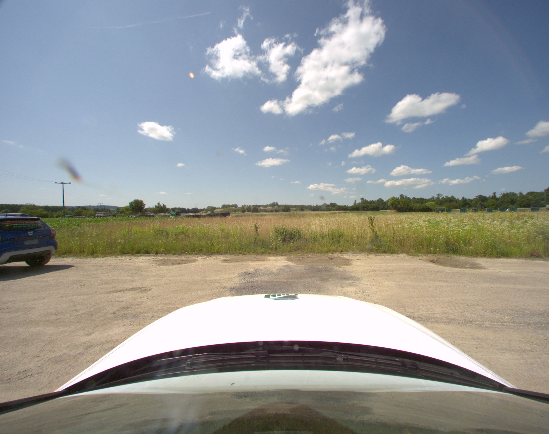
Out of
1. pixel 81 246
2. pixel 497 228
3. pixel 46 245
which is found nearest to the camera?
pixel 46 245

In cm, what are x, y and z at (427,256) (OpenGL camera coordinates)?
(509, -135, -698)

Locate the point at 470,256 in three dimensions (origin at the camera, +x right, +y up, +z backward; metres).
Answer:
(6.40, -1.35, -6.85)

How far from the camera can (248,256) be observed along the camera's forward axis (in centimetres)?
762

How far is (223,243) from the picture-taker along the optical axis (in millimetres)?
8684

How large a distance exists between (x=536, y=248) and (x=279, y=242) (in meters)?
8.97

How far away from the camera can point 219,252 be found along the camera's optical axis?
8.28 m

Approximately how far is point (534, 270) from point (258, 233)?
8.24m

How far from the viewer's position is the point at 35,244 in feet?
19.3

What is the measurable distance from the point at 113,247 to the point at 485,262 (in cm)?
1352

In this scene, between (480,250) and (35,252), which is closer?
(35,252)

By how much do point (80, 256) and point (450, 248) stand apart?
1396 centimetres

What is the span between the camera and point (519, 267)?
5.51 metres

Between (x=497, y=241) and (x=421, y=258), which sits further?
(x=497, y=241)

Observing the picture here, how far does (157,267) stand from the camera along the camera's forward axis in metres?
6.25

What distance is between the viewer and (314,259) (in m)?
7.04

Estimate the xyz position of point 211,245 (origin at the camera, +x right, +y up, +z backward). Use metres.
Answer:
(-2.81, -1.26, -8.70)

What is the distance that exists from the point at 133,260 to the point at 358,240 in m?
8.60

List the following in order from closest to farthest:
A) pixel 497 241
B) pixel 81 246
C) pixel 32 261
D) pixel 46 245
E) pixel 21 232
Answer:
1. pixel 21 232
2. pixel 46 245
3. pixel 32 261
4. pixel 497 241
5. pixel 81 246

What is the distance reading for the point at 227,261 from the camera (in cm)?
696

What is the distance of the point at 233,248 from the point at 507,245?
10044 millimetres

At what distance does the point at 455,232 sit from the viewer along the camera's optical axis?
26.6 feet

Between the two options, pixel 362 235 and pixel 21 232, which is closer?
pixel 21 232
